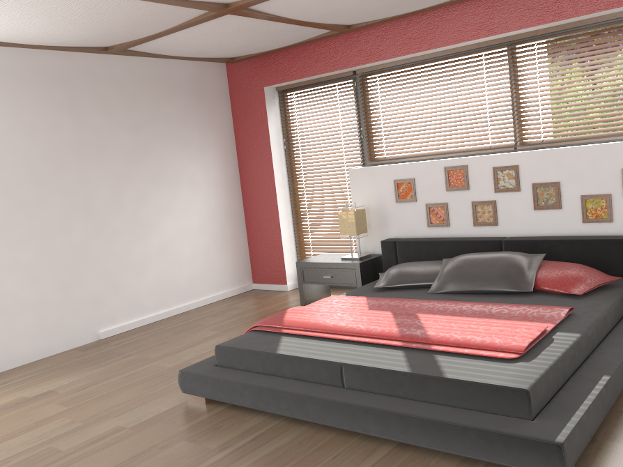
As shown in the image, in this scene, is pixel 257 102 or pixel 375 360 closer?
pixel 375 360

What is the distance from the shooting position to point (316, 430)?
3.04 metres

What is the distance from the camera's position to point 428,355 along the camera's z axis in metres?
3.00

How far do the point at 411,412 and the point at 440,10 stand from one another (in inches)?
137

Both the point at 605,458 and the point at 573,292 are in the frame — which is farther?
the point at 573,292

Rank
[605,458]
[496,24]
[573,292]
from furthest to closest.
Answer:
[496,24] > [573,292] > [605,458]

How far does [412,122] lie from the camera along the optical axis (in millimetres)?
5457

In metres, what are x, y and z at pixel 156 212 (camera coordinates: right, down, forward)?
(-1.45, -0.19, 5.78)

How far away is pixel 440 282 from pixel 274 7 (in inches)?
86.8

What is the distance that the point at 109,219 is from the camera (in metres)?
5.40

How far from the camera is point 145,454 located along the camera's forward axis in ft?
9.79

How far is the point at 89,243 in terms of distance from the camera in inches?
206

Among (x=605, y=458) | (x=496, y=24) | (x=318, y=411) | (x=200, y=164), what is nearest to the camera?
(x=605, y=458)

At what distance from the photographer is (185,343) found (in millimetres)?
4885

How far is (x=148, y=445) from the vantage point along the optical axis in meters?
3.08

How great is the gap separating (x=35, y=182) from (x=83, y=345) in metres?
1.39

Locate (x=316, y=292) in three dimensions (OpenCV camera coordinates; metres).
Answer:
(0.04, 0.55, 5.74)

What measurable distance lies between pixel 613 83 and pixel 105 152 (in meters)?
4.09

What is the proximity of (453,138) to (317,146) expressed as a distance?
58.0 inches

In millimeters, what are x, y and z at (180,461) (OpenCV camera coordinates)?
(-605, 1053, 2875)

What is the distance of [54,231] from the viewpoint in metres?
5.00

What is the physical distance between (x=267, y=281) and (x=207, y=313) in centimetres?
96

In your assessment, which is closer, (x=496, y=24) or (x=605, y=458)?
(x=605, y=458)
